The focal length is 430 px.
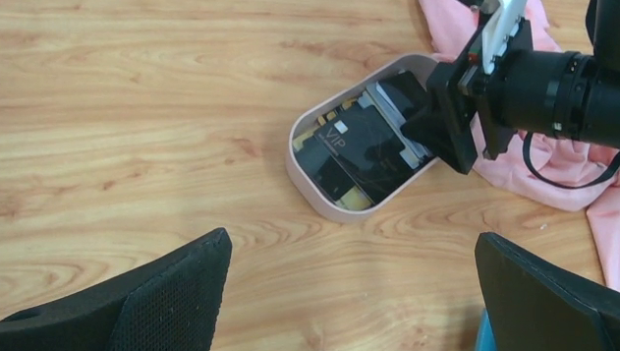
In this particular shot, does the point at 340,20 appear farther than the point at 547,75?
Yes

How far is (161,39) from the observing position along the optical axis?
0.411 metres

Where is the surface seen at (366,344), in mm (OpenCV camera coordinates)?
(47, 140, 345)

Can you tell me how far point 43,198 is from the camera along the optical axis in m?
0.343

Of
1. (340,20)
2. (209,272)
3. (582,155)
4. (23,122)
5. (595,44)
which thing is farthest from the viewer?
(340,20)

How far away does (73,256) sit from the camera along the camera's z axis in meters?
0.332

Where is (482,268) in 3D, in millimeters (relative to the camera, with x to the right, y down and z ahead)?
(57, 31, 134)

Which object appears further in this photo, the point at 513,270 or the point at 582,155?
the point at 582,155

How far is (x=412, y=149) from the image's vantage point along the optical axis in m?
0.392

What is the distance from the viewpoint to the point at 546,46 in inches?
18.31

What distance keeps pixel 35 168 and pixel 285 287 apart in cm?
21.5

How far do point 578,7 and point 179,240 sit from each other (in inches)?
23.29

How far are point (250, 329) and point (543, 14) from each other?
20.08 inches

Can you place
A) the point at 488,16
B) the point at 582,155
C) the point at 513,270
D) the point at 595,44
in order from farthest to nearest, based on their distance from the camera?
the point at 582,155
the point at 488,16
the point at 595,44
the point at 513,270

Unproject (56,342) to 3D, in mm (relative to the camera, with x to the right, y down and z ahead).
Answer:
(-38, 25, 67)

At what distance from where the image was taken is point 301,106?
0.413 metres

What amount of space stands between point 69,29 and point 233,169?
19.2 cm

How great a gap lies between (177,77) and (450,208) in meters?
0.284

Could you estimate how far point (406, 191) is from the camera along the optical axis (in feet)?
1.319

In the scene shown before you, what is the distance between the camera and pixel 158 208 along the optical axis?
1.165 feet

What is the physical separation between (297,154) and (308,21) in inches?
6.64

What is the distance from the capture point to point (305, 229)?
1.216 ft
